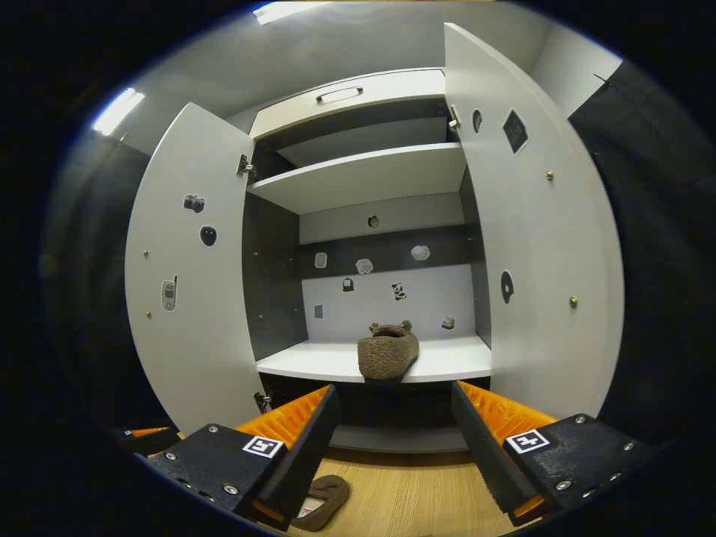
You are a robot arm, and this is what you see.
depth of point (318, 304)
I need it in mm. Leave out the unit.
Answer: 723
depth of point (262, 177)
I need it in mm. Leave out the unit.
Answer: 534
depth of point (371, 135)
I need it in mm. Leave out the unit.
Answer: 537
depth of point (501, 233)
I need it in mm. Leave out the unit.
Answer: 237
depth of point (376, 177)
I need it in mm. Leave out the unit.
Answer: 519
